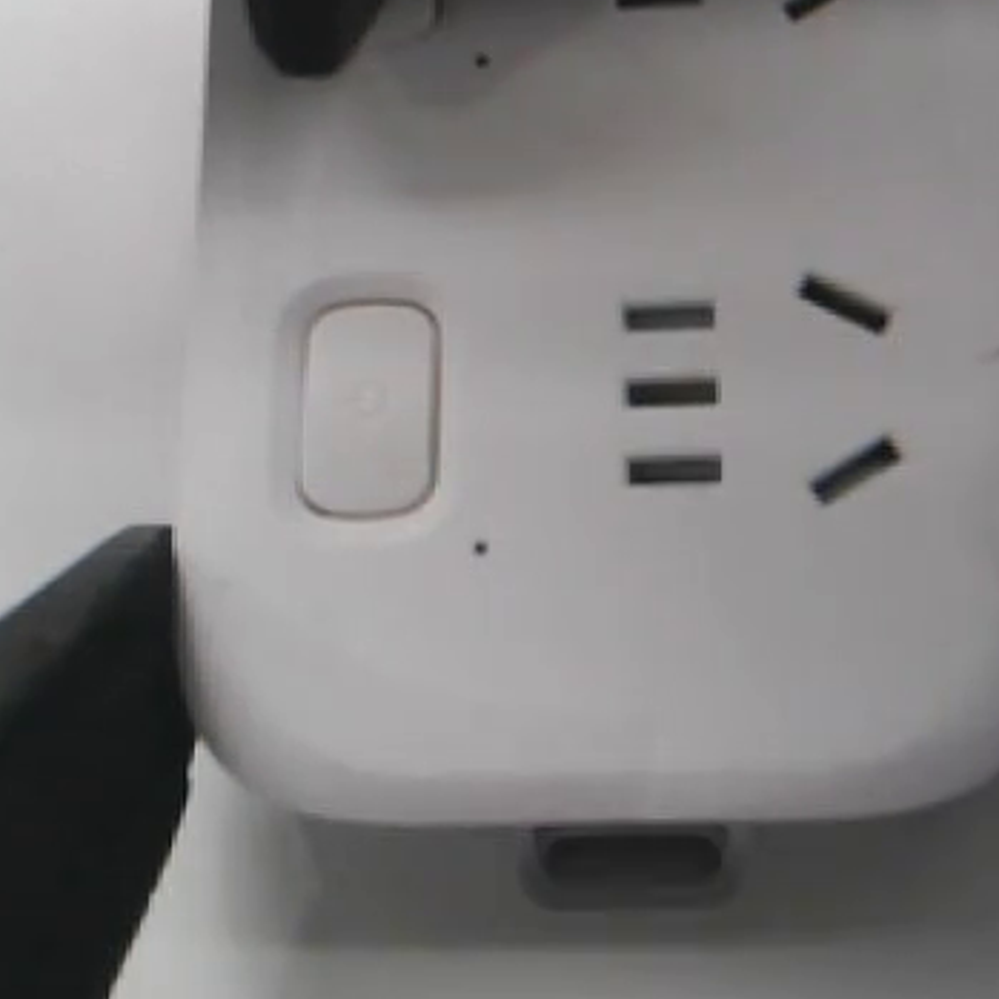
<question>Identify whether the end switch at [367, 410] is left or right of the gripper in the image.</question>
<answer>Left.</answer>
